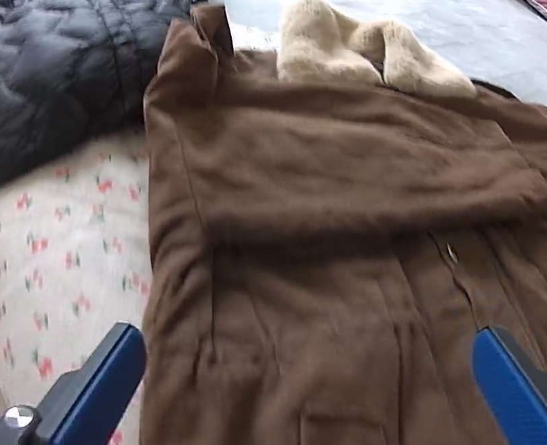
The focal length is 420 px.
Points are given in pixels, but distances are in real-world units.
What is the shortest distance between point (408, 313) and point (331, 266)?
6.4cm

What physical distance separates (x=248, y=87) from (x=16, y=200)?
9.01 inches

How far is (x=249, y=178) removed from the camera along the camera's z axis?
31.6cm

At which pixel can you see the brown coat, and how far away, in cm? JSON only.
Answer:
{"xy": [356, 263], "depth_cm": 29.5}

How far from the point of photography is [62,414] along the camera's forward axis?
74 millimetres

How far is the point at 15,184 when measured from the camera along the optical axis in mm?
275

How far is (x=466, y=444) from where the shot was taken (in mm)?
224

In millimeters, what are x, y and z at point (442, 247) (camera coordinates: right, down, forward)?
(142, 22, 330)

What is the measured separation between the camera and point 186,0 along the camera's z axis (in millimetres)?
432

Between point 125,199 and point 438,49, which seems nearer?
point 125,199

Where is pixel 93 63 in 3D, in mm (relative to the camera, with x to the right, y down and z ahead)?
(-152, -131, 308)

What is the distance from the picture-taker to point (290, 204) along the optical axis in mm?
305

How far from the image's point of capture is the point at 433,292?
11.64 inches

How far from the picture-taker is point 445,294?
11.69 inches

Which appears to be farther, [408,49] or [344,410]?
[408,49]

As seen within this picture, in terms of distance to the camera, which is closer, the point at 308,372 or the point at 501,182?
the point at 308,372

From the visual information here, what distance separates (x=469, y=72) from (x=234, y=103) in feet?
1.54

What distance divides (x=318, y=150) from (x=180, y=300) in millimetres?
178
